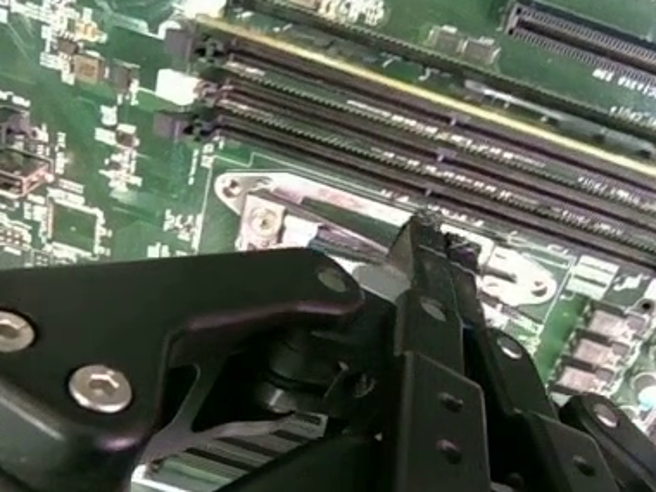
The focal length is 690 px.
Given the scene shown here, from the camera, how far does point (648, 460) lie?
4.11 inches

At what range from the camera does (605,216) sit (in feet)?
0.595

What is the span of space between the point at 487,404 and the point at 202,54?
0.366 ft

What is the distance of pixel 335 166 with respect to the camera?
0.189m

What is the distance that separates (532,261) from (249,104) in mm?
90

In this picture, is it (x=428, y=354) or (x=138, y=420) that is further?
(x=428, y=354)

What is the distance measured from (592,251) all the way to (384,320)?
0.308 feet

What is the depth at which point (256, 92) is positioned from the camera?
7.31 inches

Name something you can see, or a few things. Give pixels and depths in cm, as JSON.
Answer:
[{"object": "socket", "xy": [282, 220], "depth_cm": 19.7}]

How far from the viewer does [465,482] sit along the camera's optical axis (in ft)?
0.245

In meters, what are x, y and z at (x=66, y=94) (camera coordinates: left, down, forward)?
(0.072, -0.042, 0.199)

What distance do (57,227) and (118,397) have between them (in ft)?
0.527

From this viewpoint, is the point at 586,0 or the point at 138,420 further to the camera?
the point at 586,0

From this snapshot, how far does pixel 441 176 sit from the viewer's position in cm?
18.9

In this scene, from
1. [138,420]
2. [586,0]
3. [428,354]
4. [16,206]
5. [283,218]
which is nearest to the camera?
[138,420]

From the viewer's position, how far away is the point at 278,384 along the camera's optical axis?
0.346ft

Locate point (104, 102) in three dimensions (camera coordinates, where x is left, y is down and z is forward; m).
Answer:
(0.062, -0.039, 0.198)

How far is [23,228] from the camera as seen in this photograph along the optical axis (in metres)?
0.221
